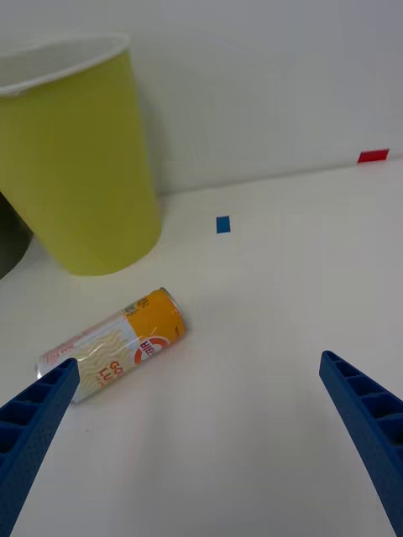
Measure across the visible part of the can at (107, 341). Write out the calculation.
Real size ≈ 5.1 cm
Opposite edges: (97, 324), (125, 372)
Size in the image = sqrt((125 - 97)^2 + (372 - 324)^2) = 56 px
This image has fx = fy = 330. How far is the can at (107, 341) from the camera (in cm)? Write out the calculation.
Depth = focal length * real size / size in the image = 330 * 5.1 / 56 = 30.1 cm
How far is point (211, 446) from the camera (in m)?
0.259
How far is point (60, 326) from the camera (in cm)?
37.6
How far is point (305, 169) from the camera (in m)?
0.530
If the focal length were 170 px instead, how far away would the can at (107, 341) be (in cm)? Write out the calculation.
Depth = focal length * real size / size in the image = 170 * 5.1 / 56 = 15.5 cm
